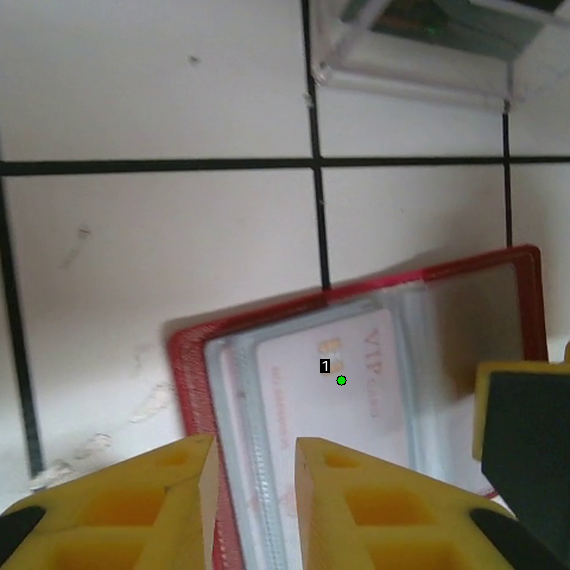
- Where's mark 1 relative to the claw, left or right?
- Right, that's it.
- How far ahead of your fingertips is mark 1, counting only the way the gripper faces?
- Roughly 2.5in.
